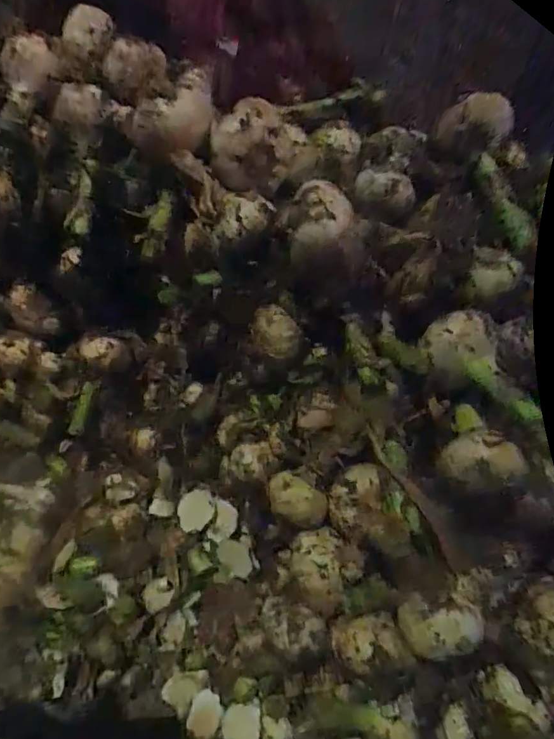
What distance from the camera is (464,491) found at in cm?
30.2

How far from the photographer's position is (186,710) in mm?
378

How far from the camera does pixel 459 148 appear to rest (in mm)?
357

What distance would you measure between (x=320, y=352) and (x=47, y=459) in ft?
1.033

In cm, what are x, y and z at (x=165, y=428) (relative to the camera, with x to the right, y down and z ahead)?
(-11.4, 6.1, 47.8)

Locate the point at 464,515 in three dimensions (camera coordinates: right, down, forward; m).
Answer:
(0.127, 0.099, 0.316)

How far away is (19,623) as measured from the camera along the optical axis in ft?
1.284

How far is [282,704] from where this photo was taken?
37.8cm

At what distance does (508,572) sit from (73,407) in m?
0.415

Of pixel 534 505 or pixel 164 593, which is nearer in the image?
pixel 534 505

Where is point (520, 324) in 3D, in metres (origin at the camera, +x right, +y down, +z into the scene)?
(0.185, -0.034, 0.352)

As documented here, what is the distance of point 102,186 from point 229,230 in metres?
0.142

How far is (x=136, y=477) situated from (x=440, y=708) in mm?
327

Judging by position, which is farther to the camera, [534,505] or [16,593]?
[16,593]

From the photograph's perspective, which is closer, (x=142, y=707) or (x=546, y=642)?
(x=546, y=642)

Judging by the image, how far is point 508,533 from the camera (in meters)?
0.323

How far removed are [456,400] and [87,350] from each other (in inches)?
13.14

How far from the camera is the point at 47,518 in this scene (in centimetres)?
45.3

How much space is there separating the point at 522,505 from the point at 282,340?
0.204 metres

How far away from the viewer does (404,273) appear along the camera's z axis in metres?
0.340

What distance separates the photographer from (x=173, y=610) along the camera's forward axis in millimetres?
401
